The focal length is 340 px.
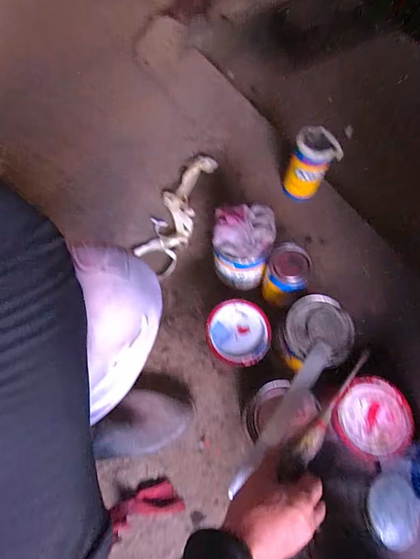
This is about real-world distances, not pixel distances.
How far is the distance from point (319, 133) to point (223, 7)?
661mm

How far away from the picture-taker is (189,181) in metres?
0.771

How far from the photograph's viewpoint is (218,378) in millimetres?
626

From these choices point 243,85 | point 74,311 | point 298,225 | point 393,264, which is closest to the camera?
point 74,311

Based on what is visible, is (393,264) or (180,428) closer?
(180,428)

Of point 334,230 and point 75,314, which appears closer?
point 75,314

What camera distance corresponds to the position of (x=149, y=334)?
1.015 feet

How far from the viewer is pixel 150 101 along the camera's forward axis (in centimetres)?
84.5

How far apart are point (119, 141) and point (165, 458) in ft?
2.302

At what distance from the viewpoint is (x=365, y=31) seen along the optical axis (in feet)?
3.057

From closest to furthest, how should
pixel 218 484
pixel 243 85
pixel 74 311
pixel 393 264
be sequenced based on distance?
pixel 74 311 → pixel 218 484 → pixel 393 264 → pixel 243 85

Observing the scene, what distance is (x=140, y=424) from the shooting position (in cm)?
55.7

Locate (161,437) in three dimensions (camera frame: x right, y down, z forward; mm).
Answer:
(-78, 256, 558)

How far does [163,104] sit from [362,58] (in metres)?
0.584

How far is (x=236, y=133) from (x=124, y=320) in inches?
27.92

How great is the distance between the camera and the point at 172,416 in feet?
1.864

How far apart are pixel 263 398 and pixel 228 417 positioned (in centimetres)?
14.0

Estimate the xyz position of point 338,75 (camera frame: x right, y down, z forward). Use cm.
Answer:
(37.3, -59.4, 100.5)

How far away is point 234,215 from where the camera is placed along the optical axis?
565mm

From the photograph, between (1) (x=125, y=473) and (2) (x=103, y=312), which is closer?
(2) (x=103, y=312)

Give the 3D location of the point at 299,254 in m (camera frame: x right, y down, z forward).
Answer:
(0.146, -0.040, 0.565)

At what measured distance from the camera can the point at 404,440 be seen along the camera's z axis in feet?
1.529

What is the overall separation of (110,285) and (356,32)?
3.492 ft
